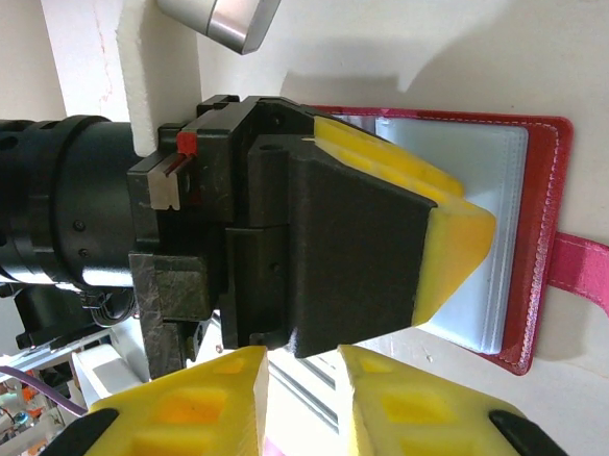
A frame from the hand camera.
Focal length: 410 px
- Check if the spot at pixel (302, 90) is closer to camera than the card holder near (547, 178).
= No.
- Out of the spot at pixel (79, 345) and the spot at pixel (4, 140), which is closer in?
= spot at pixel (4, 140)
- Quick check: how far is the card holder near (547, 178) from the spot at pixel (79, 345), in meters? Just the number.
= 0.41
